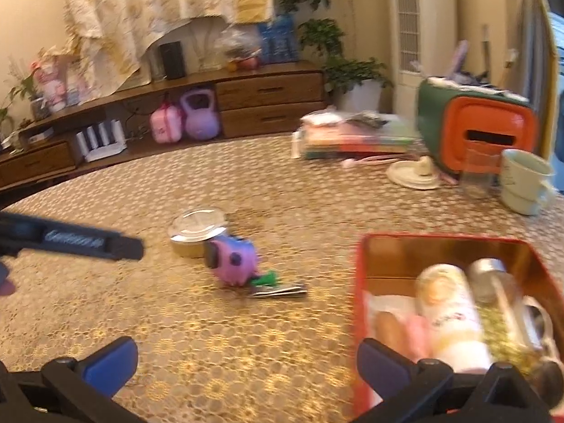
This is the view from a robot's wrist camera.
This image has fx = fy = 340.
The purple toy at (229, 257) measures 5.0 centimetres across.
